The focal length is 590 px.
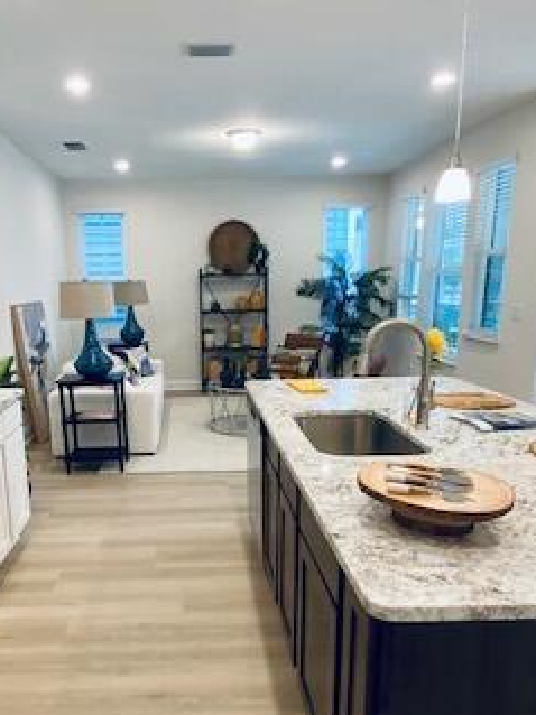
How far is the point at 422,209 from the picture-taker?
23.5 ft

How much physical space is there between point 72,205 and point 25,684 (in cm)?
684

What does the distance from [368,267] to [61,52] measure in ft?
18.5

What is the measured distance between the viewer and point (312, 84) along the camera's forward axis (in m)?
4.43

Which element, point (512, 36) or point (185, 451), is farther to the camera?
point (185, 451)

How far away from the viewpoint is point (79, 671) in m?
2.13

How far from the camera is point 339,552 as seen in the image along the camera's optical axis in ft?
4.21

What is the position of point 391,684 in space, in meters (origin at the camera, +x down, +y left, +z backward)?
(0.66, -0.24, -1.14)

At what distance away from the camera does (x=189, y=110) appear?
4.95 m

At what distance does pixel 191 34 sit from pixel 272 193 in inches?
187

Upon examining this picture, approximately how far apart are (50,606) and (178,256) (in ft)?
19.8

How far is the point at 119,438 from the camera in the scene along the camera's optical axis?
14.9 feet

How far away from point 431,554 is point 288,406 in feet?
4.72

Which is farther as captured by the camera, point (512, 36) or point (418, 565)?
point (512, 36)

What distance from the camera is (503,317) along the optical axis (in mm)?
5316

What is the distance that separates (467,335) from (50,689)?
16.3 feet

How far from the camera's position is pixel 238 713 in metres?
1.96

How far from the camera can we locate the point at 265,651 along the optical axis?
91.4 inches

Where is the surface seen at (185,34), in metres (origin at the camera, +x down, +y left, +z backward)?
(-1.74, 0.49, -3.43)

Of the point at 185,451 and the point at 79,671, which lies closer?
the point at 79,671

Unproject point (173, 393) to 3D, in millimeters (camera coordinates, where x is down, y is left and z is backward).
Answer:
(532, 1332, -7935)

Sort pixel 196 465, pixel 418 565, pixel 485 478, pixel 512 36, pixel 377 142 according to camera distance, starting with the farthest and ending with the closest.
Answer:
pixel 377 142, pixel 196 465, pixel 512 36, pixel 485 478, pixel 418 565

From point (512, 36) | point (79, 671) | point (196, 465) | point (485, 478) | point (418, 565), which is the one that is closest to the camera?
point (418, 565)
